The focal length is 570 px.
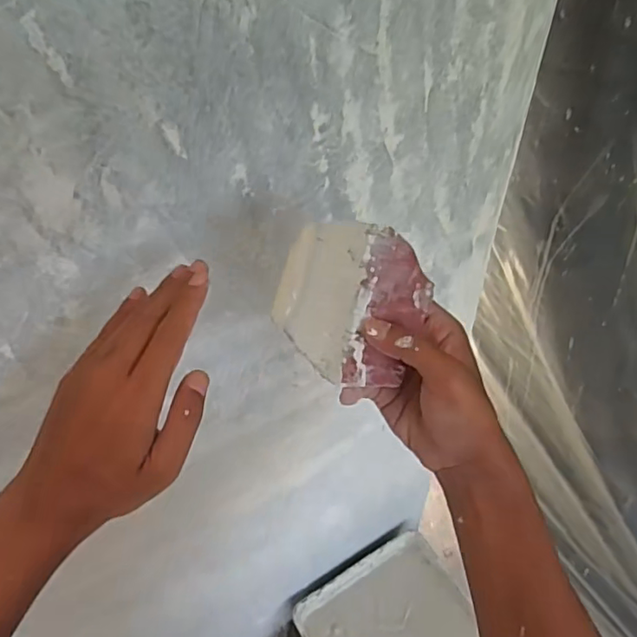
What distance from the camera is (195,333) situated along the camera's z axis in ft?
1.589

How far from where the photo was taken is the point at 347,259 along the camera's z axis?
34.9cm

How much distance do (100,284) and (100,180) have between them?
3.05 inches

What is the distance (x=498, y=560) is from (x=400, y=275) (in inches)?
7.38

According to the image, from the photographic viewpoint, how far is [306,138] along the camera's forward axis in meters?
0.433

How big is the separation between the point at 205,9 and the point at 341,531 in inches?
31.28

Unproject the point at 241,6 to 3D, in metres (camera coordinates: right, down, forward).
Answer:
(-0.046, -0.188, 0.351)

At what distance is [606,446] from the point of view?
3.009ft

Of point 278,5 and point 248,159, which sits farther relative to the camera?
point 248,159

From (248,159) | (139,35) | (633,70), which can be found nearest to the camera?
(139,35)

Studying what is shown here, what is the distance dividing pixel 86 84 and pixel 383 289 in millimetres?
208

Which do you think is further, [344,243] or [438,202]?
[438,202]

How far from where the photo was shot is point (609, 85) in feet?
1.931

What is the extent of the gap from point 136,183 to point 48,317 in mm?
113

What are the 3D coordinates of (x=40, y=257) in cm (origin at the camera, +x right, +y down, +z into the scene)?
(-17.7, -3.8, 37.2)

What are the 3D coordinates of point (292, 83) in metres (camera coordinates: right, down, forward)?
(-0.018, -0.162, 0.400)

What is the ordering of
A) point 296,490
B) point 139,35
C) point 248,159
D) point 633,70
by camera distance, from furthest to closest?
point 296,490, point 633,70, point 248,159, point 139,35

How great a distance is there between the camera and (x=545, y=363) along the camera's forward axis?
3.051 ft

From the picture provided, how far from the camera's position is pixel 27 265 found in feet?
1.212

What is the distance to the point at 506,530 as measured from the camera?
0.349 meters

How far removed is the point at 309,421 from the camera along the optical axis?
672 mm

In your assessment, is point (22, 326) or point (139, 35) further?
point (22, 326)

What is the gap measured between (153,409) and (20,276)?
0.131 meters
